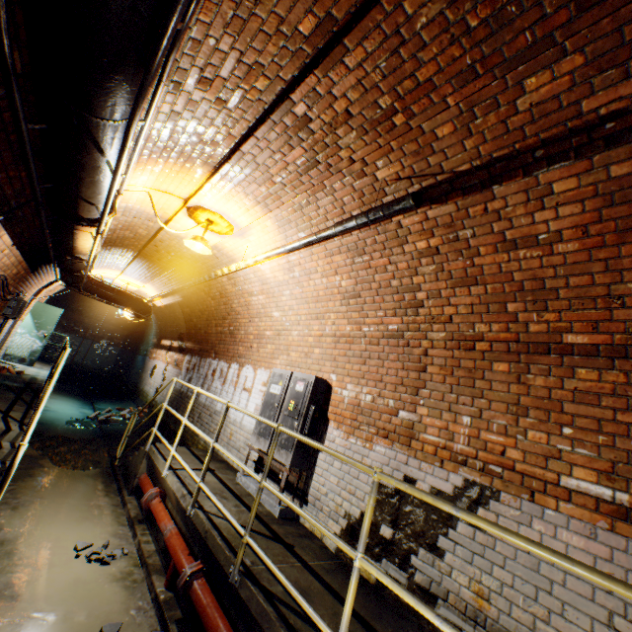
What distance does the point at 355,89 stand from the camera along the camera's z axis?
2.32 meters

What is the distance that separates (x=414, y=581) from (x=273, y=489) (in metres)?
1.59

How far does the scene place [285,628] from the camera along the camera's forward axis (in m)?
2.24

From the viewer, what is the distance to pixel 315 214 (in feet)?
13.3

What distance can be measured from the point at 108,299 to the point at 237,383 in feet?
16.9

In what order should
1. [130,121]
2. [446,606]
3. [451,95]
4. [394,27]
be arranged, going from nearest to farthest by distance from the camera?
1. [130,121]
2. [394,27]
3. [451,95]
4. [446,606]

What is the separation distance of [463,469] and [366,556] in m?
1.46

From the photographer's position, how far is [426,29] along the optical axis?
6.10 ft

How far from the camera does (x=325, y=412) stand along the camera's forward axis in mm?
4668

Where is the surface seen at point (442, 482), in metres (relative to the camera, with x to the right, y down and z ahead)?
(1.23, 1.62, 3.07)

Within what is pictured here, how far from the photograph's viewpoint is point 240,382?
7.01 m

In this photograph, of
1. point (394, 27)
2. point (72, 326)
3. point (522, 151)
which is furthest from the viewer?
point (72, 326)

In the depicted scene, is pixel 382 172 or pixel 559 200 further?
pixel 382 172

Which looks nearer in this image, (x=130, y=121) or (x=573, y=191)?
(x=130, y=121)

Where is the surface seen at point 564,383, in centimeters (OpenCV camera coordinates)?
(203, 55, 259)

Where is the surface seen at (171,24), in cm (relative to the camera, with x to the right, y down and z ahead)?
(-55, -110, 120)

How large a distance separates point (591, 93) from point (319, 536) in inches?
192

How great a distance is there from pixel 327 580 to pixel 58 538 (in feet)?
11.7

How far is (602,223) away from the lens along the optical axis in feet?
7.42

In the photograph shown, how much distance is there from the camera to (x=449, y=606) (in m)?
2.68

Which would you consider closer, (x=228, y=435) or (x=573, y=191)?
(x=573, y=191)

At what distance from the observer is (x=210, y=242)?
5.85 m

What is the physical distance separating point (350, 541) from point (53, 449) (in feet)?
21.9
